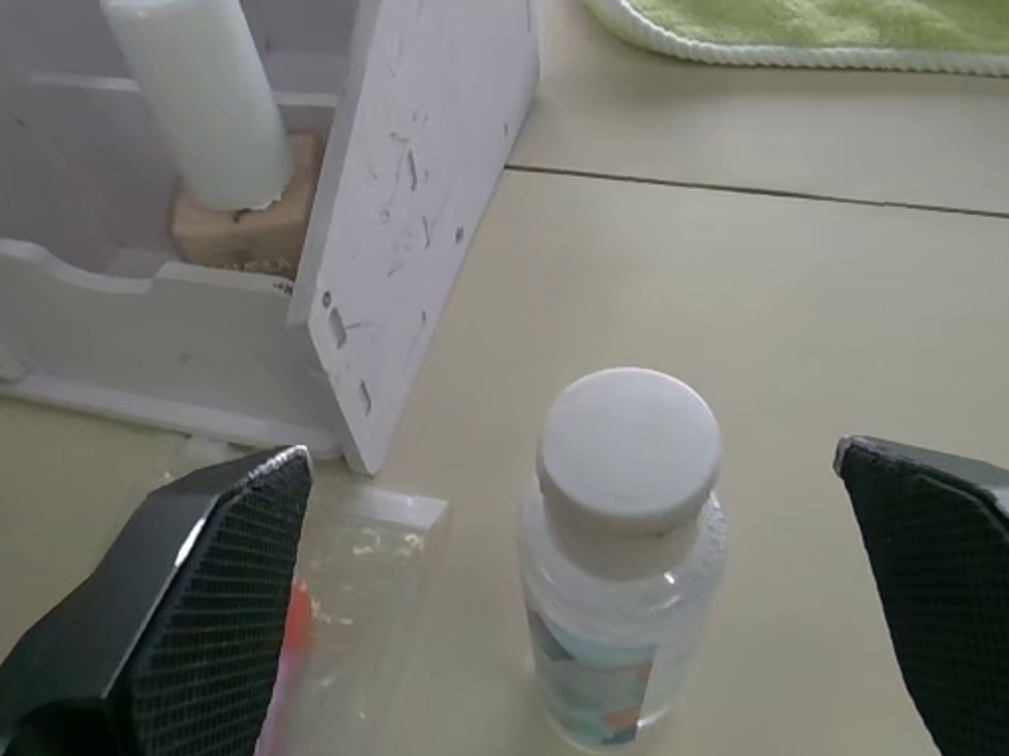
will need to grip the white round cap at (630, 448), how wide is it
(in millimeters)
23 millimeters

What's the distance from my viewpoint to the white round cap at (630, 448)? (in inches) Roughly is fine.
4 inches

